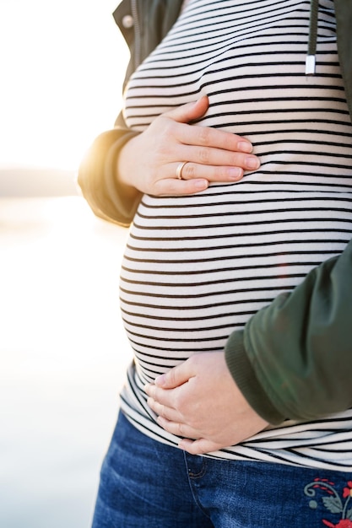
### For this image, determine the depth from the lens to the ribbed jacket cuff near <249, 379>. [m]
0.973 m.

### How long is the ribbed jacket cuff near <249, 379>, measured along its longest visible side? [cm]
10.0 cm.

